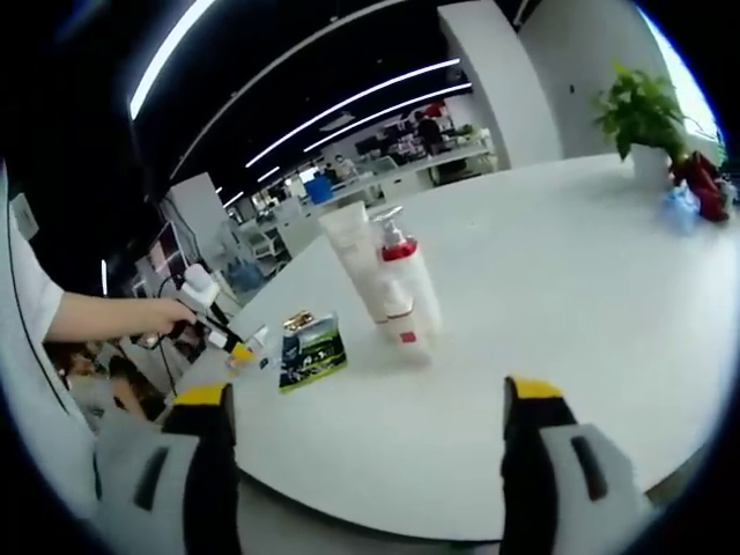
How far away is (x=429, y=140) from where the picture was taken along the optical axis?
3.57m

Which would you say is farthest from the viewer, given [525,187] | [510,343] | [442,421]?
[525,187]

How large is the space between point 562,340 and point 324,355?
32.2 cm

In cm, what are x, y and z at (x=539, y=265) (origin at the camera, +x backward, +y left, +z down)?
(-31.0, -26.9, -1.6)

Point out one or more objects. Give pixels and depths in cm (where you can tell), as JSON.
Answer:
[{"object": "white-and-green packet", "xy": [311, 347], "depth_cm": 37.8}, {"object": "red-collared pump bottle", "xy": [406, 289]}, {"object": "potted plant", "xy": [641, 113]}, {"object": "upright white tube", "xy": [350, 257], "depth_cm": 27.9}]

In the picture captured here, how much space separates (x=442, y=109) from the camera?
436.9 cm

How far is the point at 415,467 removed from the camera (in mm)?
159

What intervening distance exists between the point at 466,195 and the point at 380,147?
4.56m

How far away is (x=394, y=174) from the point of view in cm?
251.9

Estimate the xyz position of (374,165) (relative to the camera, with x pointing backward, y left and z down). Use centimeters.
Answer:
(-365.6, -10.5, -178.3)

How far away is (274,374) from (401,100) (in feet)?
19.16

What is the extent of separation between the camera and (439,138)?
347.3 cm

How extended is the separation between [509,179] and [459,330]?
771 mm

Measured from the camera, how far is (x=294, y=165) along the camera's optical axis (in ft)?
16.50

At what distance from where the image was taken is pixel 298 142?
487.8 cm

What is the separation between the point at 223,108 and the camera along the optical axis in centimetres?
226.0

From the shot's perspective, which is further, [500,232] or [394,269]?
[500,232]

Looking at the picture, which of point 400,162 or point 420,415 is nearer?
point 420,415
